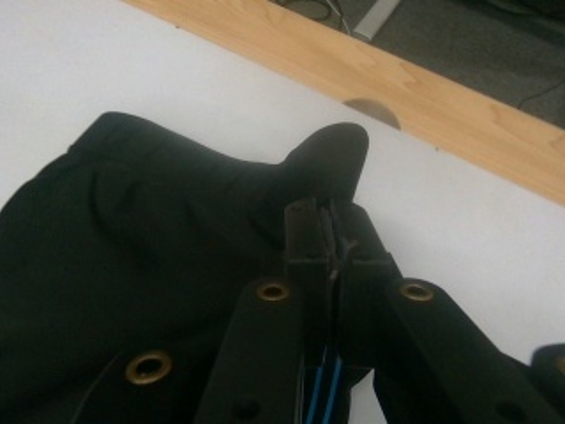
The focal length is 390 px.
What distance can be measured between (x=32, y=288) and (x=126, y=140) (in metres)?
0.088

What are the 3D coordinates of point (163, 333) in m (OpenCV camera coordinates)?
(-0.053, 0.053, 0.169)

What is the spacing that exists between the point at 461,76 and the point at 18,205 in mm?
1388

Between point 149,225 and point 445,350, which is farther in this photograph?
point 149,225

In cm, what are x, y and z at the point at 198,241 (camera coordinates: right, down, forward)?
(-4.2, 1.4, 19.1)

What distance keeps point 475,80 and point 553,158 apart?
1153 mm

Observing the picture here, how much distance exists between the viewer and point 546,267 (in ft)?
0.715

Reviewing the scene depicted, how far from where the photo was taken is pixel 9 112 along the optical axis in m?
0.219

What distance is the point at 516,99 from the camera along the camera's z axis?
4.146 feet

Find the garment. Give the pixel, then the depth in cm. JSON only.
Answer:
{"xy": [131, 257], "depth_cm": 18.3}

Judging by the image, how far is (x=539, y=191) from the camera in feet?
0.907

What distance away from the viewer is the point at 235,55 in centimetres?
26.9

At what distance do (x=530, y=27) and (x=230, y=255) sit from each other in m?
1.783

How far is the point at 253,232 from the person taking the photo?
0.195 metres

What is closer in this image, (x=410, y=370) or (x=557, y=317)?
(x=410, y=370)

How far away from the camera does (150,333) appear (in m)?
0.168

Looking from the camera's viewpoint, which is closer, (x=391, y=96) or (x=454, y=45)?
(x=391, y=96)

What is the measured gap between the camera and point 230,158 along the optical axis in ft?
0.717
